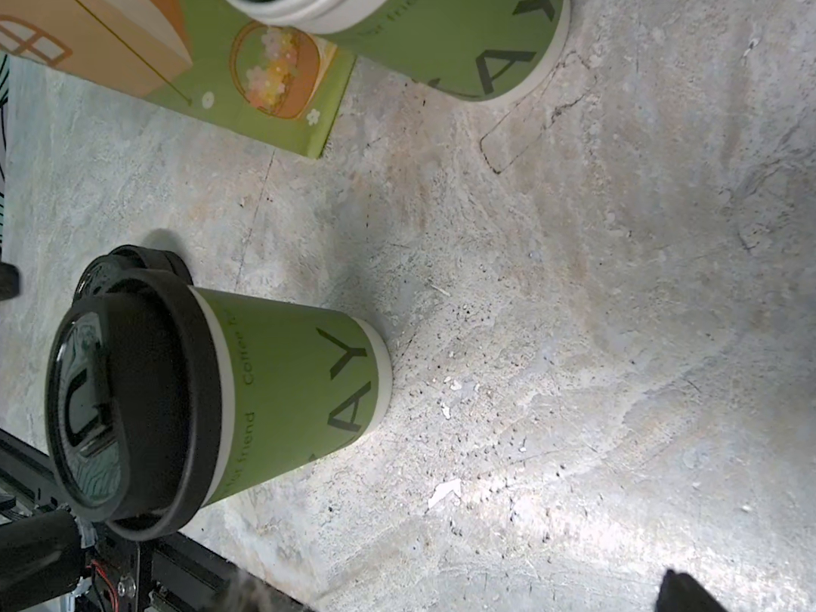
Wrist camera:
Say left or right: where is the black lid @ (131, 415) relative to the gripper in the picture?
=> left
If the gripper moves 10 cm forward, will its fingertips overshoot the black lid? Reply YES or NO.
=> YES.
